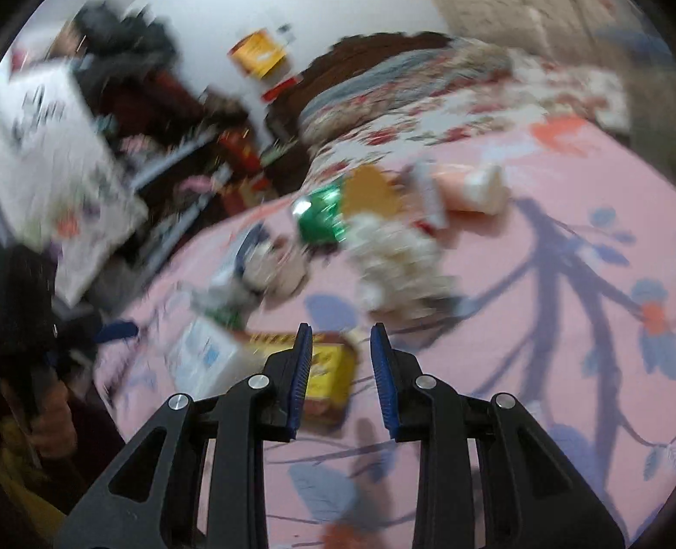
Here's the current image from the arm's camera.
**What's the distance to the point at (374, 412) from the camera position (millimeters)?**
148

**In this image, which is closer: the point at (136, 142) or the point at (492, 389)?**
point at (492, 389)

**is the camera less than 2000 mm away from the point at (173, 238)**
yes

